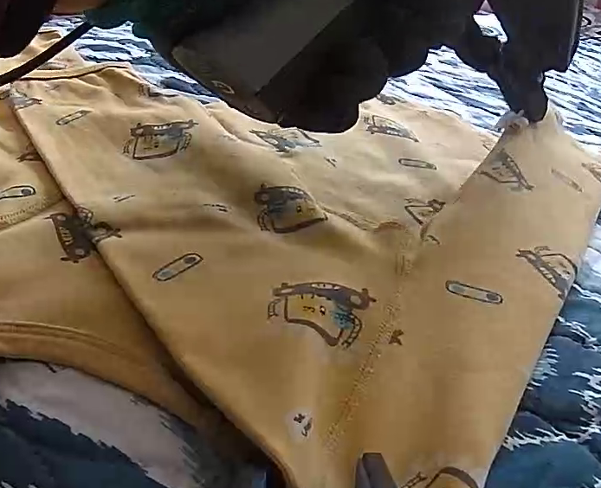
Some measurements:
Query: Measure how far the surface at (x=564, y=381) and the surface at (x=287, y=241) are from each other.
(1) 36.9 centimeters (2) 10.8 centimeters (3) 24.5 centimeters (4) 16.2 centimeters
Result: 2
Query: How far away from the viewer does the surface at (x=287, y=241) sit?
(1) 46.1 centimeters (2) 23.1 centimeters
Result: 2
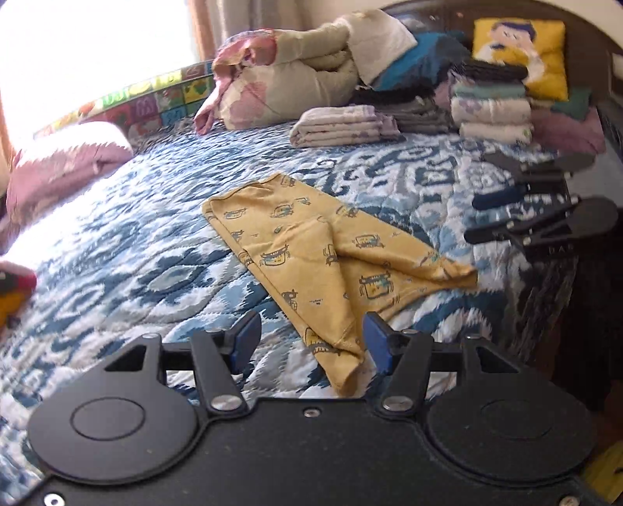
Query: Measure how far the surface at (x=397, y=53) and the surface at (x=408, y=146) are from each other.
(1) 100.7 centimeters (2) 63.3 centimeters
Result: 2
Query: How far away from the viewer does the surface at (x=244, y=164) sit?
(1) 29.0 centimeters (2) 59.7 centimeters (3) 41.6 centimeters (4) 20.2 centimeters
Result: 2
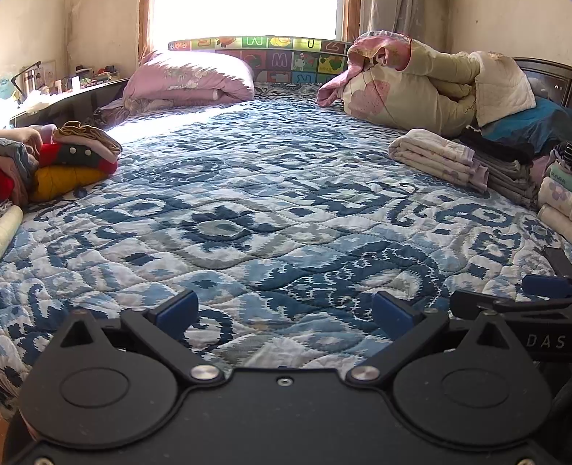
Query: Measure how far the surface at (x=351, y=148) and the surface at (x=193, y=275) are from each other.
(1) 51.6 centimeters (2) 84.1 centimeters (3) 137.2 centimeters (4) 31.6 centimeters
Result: 1
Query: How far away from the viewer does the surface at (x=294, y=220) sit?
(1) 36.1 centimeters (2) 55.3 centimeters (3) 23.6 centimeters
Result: 1
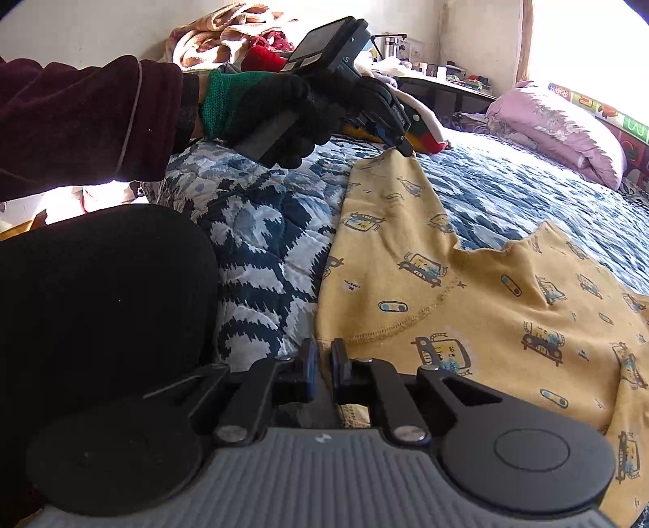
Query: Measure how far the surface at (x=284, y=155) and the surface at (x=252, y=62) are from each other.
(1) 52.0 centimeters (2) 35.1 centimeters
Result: 2
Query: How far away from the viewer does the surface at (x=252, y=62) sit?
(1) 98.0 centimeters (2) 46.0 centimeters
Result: 2
